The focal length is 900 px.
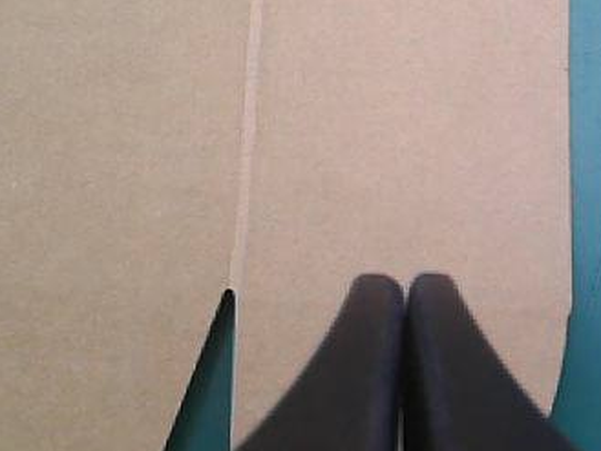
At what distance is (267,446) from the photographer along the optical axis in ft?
0.267

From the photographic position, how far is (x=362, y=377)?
0.305 ft

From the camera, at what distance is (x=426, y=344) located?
10.0 centimetres

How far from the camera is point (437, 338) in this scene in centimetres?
10.0

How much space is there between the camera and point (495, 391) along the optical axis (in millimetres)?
90

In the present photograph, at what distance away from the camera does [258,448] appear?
0.081 meters

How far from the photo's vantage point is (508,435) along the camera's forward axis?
0.270ft
